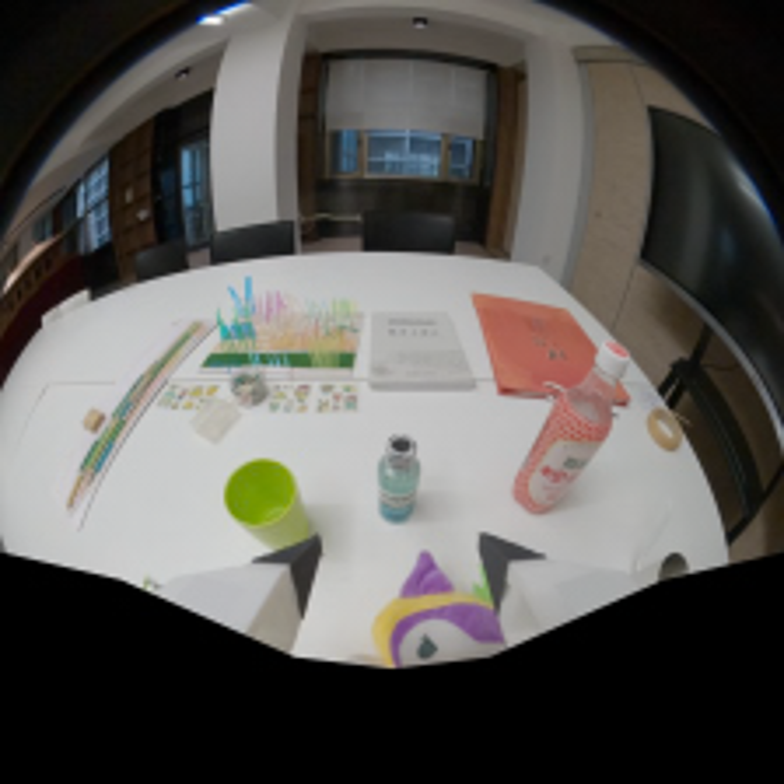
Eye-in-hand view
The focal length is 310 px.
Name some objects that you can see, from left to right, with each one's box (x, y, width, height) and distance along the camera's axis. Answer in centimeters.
1. black chair: [136, 238, 53, 46]; 136.0 cm
2. sticker sheet: [158, 385, 62, 28]; 45.7 cm
3. black chair: [210, 220, 84, 46]; 127.2 cm
4. green plastic cup: [224, 458, 88, 92]; 30.1 cm
5. small glass jar: [231, 368, 39, 38]; 43.6 cm
6. sticker sheet: [270, 382, 87, 31]; 47.2 cm
7. black chair: [364, 210, 91, 46]; 144.3 cm
8. gray book: [368, 312, 108, 76]; 55.1 cm
9. purple plush toy: [371, 553, 133, 115]; 17.7 cm
10. small blue glass bottle: [378, 434, 42, 88]; 25.2 cm
11. orange paper folder: [472, 294, 126, 102]; 57.9 cm
12. pink bottle: [514, 340, 116, 174]; 23.1 cm

